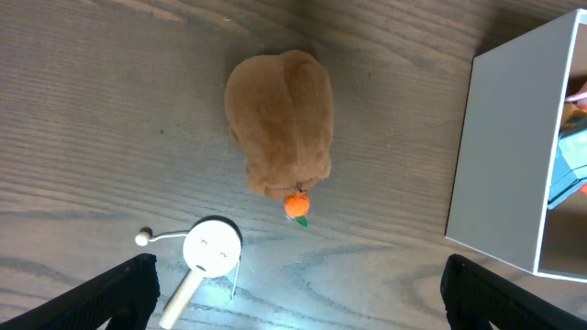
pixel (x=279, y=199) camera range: 239 millimeters
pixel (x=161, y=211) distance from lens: 270 millimeters
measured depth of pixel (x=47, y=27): 257 millimeters
